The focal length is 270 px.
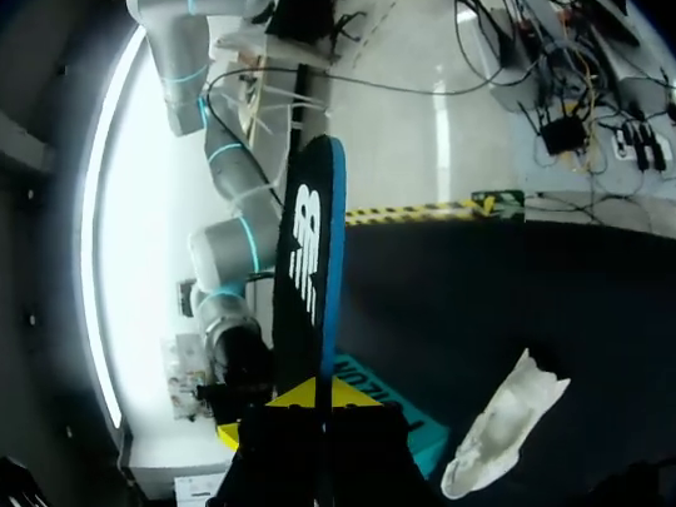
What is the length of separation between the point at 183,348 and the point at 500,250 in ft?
9.585

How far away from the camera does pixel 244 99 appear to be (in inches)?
102.90

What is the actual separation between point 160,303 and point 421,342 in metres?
2.950

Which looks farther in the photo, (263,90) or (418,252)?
(263,90)

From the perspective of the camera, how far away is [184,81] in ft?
1.018

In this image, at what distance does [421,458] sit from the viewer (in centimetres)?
35.7

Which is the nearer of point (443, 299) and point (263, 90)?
point (443, 299)

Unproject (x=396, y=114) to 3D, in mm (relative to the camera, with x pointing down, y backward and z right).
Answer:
(-1000, -1675, 419)

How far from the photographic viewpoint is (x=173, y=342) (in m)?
2.541

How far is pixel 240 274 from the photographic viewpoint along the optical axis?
0.377m

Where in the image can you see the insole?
(308, 272)

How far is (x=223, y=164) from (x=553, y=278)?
0.527m

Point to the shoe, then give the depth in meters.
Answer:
(500, 428), 0.240 meters

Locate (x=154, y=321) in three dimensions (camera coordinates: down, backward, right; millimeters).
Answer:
(732, -2437, -2110)

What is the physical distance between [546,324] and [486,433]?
0.175 metres

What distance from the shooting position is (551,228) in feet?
0.943

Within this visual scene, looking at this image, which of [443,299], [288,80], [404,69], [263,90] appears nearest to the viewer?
[443,299]

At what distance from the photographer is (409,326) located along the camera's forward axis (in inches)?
21.03

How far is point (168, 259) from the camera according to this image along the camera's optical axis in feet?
8.172
